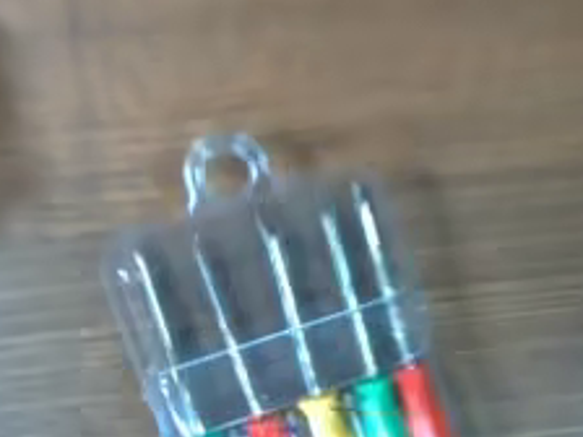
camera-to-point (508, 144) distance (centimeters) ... 22.6
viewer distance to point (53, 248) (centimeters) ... 23.0
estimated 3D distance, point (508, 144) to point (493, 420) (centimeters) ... 7.9
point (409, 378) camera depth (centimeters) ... 23.5
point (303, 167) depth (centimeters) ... 22.7
